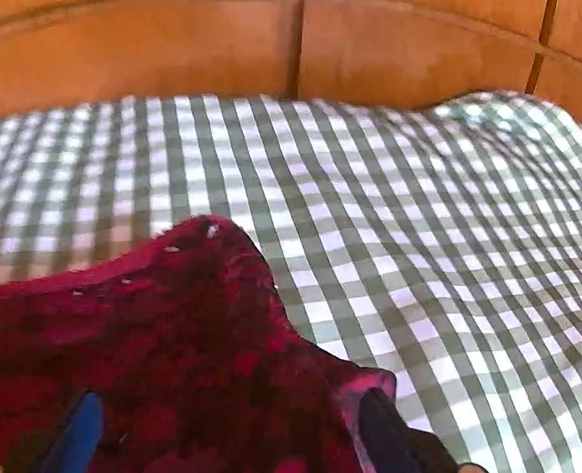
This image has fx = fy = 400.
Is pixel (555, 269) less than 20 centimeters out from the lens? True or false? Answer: false
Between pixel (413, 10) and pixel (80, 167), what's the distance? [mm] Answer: Just about 423 millimeters.
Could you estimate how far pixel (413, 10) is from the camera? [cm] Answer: Looks like 43.2 centimeters.
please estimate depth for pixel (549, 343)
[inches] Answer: Close to 9.7 inches.
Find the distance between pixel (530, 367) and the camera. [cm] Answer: About 22.7 centimeters from the camera.
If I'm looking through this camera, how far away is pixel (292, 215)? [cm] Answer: Pixel (292, 215) sits about 30.1 centimeters away.
